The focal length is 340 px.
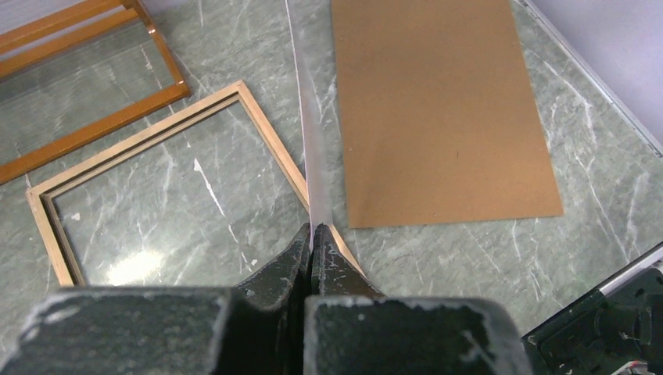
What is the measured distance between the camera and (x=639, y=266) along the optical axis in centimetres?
45.4

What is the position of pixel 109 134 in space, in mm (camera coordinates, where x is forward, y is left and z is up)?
(498, 329, 82)

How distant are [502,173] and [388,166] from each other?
6.54 inches

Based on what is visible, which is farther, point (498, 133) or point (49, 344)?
point (498, 133)

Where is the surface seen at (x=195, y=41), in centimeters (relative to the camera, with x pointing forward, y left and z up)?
(54.8, 22.0, 24.2)

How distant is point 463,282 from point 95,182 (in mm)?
532

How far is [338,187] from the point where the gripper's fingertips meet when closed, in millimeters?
334

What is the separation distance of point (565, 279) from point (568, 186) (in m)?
0.134

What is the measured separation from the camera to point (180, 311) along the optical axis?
0.032 meters

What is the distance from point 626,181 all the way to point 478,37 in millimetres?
313

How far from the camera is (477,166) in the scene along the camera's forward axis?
0.492m

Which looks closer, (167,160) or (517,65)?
(167,160)

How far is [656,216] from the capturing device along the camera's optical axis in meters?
0.475

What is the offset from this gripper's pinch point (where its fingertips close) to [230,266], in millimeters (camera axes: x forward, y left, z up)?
(300, 128, -85)

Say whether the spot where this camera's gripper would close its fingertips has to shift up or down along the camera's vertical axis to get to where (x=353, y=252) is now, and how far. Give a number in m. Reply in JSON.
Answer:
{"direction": "down", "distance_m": 0.068}

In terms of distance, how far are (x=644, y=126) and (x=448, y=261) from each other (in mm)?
385

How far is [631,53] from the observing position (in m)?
0.511

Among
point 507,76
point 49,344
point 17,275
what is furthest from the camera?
point 507,76

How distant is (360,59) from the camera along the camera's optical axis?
0.540m

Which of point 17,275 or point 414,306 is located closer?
point 414,306

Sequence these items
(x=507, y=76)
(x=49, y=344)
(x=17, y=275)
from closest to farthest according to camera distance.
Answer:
(x=49, y=344) → (x=17, y=275) → (x=507, y=76)

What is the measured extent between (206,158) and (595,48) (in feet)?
2.125

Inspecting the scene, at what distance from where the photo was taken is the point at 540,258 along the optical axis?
1.499 ft

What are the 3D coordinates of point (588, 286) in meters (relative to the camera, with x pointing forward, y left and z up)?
(0.448, -0.346, -0.130)

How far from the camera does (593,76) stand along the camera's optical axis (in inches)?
21.21

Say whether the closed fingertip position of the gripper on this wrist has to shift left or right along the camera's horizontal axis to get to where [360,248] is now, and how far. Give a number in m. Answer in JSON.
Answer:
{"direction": "right", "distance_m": 0.046}

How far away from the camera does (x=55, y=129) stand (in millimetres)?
500
